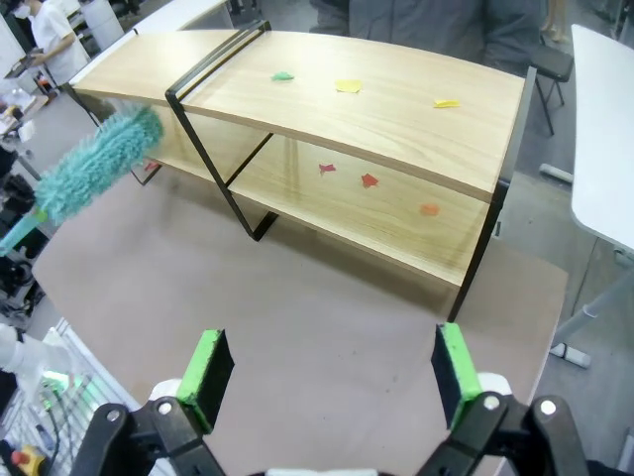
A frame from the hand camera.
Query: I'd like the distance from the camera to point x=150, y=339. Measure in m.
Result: 0.636
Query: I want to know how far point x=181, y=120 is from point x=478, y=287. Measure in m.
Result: 0.541
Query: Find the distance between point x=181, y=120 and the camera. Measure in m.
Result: 0.450
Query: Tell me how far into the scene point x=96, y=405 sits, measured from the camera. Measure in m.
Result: 0.722
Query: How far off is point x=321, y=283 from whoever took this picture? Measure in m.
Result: 0.636
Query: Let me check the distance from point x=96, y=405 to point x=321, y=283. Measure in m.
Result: 0.667
